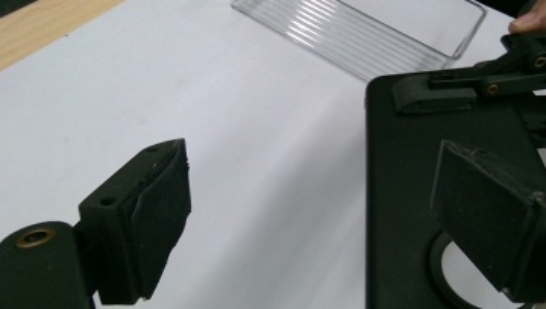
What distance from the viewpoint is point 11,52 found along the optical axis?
14.41 inches

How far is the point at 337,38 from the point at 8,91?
33.5 centimetres

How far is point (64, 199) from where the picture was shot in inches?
10.56

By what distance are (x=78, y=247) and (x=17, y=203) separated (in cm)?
25.3

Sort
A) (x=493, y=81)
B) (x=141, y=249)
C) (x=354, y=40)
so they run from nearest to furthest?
(x=141, y=249) → (x=493, y=81) → (x=354, y=40)

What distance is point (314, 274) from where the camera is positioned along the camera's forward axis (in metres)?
0.25

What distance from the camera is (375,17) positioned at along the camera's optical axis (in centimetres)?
40.7

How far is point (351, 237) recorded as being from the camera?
0.27 m

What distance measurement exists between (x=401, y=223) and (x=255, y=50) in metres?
0.28

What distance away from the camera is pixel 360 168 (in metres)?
0.30

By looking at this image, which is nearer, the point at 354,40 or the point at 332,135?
the point at 332,135

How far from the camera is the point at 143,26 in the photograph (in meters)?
0.37

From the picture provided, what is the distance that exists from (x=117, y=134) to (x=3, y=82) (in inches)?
4.93

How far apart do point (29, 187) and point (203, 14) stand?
0.25 m

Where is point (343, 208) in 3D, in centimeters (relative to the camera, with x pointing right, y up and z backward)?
(6.1, -4.6, -27.8)

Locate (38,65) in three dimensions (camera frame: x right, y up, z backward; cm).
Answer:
(-22.9, 8.7, -33.5)

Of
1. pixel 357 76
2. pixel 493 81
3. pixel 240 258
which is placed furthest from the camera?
pixel 357 76

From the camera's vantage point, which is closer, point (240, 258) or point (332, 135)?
point (240, 258)

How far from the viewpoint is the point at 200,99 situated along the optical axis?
32.7cm

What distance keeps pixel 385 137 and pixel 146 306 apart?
0.648 feet

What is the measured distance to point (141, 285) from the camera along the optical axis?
7.6 centimetres

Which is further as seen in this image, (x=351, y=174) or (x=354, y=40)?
(x=354, y=40)

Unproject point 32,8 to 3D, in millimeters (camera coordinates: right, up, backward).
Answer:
(-284, 173, -406)
